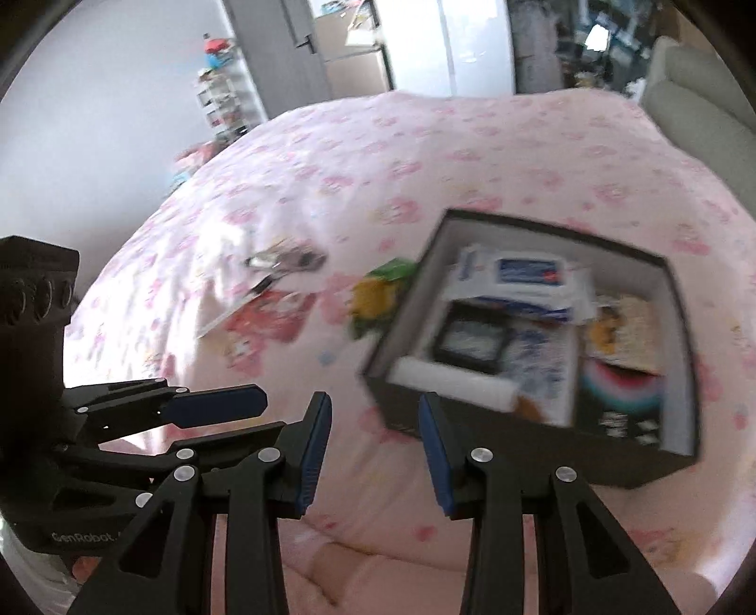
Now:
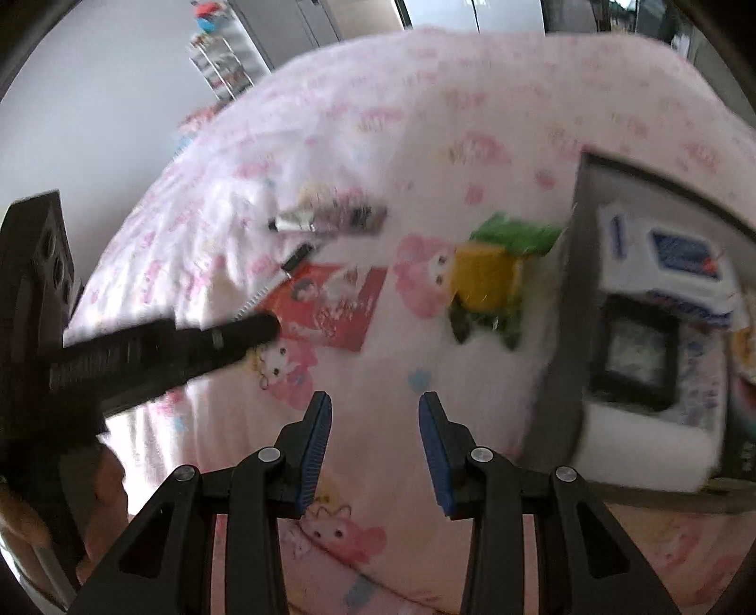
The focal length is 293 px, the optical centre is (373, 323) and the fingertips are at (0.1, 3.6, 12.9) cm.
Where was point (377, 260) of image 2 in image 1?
[313, 288]
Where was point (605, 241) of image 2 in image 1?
[457, 268]
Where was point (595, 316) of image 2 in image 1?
[436, 317]
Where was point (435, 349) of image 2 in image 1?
[339, 342]
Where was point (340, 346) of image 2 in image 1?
[281, 339]
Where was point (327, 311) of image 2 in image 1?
[277, 319]
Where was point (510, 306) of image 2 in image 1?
[386, 314]
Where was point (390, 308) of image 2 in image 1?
[316, 317]
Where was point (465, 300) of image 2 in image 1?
[358, 312]
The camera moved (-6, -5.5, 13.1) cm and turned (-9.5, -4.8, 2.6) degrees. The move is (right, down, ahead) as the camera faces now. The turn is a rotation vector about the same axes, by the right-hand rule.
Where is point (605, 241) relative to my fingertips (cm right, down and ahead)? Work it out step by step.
In image 1: (457, 268)
Lens distortion: too large to triangulate
Estimated depth ≈ 16.3 cm
Right of the camera ≈ 17.6 cm
Down from the camera ≈ -6.2 cm
Offset = (right, down, depth) - fingertips = (17.6, -6.2, 16.3) - (0.1, 3.6, 12.9) = (17.5, -9.8, 3.4) cm
Would the fingertips close on that exact spot? no
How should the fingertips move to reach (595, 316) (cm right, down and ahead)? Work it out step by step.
In image 1: (436, 317)
Lens distortion: too large to triangulate
Estimated depth ≈ 15.8 cm
Right of the camera ≈ 15.2 cm
Down from the camera ≈ -0.5 cm
Offset = (right, down, depth) - fingertips = (15.2, -0.5, 15.8) - (0.1, 3.6, 12.9) = (15.1, -4.1, 2.9) cm
Would the fingertips close on that exact spot? no
